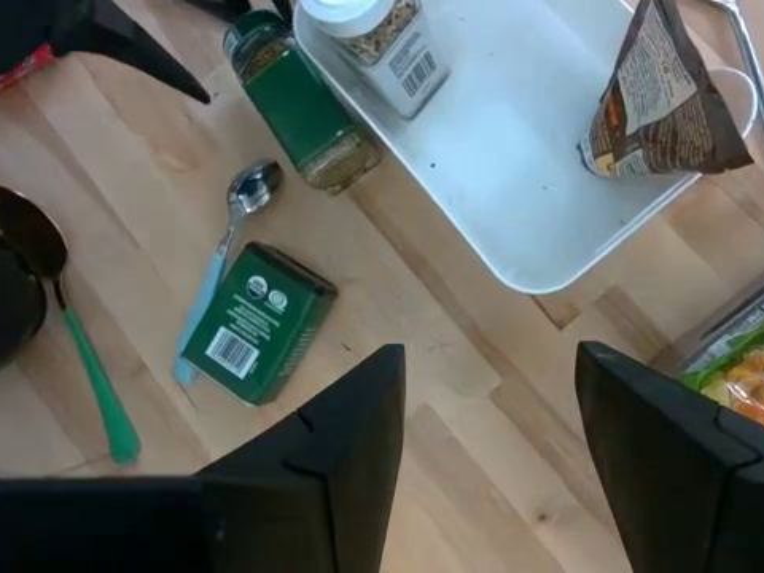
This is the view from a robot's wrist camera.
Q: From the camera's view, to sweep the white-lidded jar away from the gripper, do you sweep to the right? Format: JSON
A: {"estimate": "no"}
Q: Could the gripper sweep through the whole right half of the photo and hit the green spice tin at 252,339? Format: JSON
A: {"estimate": "no"}
